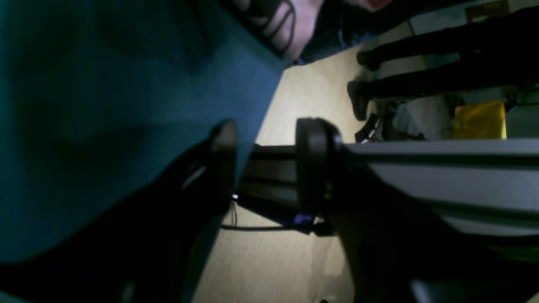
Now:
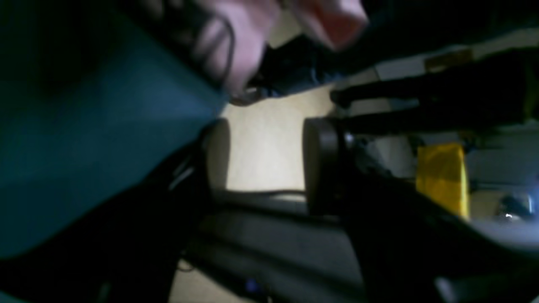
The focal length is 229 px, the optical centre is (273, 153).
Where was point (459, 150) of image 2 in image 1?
[500, 108]
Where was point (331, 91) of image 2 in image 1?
[358, 53]
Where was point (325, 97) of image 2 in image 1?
[352, 59]
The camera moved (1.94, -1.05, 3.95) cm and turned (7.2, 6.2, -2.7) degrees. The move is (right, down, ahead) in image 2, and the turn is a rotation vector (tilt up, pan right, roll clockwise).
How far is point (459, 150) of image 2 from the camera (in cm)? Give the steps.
In image 1: (500, 108)
Lens distortion: small
Without the rotation = (500, 108) rotated by (-7.2, -6.2, 2.7) degrees = (454, 149)
Shift in x = 454 - 459 = -5 px, too small to triangulate
Estimated depth ≈ 169.9 cm
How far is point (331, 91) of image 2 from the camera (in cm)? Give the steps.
In image 1: (358, 53)
Lens distortion: small
Without the rotation = (358, 53) rotated by (-7.2, -6.2, 2.7) degrees = (331, 91)
Shift in x = 331 - 331 = 0 px, too small to triangulate
Estimated depth ≈ 181.8 cm
